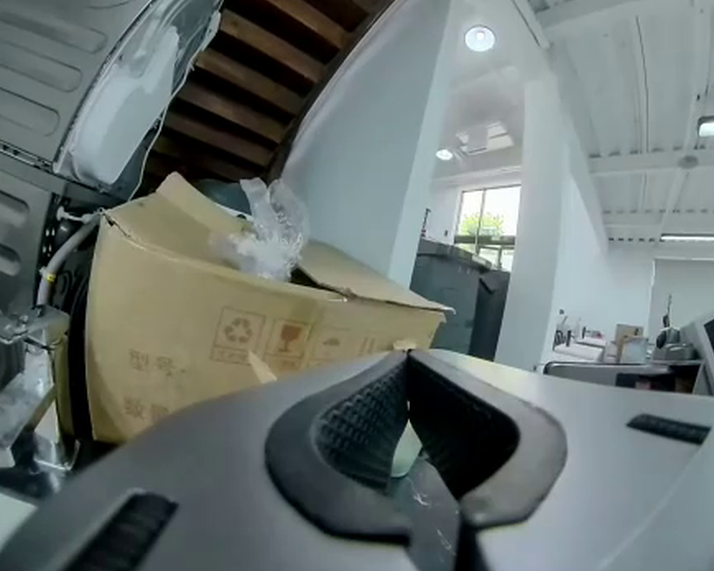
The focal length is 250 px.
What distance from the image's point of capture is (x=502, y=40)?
33.53 inches

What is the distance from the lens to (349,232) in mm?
906

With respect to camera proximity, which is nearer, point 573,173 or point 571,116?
point 571,116

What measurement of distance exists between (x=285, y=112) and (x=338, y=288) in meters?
1.71

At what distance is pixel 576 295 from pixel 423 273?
18.539 feet

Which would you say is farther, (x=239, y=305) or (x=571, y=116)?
(x=571, y=116)

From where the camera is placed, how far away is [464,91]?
236.6cm

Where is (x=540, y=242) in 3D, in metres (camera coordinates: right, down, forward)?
(0.938, -0.188, 1.053)

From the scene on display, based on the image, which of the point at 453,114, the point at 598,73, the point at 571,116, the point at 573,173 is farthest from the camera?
the point at 453,114

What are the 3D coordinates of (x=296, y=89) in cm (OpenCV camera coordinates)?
(-46.5, -130.5, 137.4)

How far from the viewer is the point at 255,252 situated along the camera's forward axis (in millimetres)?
370

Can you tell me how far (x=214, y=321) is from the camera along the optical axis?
0.27m

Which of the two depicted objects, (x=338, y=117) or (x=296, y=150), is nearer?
(x=338, y=117)

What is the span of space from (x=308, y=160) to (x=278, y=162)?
422 millimetres

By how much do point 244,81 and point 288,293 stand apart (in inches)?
67.69

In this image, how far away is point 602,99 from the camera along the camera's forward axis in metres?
1.08

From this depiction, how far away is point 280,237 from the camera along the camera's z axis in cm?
41.9

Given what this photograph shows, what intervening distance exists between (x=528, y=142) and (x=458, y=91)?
2.14 meters

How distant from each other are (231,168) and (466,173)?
359.3 centimetres

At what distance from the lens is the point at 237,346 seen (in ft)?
0.96

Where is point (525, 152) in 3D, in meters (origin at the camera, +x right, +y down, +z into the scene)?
(1.009, -0.778, 1.133)

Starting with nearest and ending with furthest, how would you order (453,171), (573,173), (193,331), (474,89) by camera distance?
(193,331)
(573,173)
(474,89)
(453,171)

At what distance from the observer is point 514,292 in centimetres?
115.8
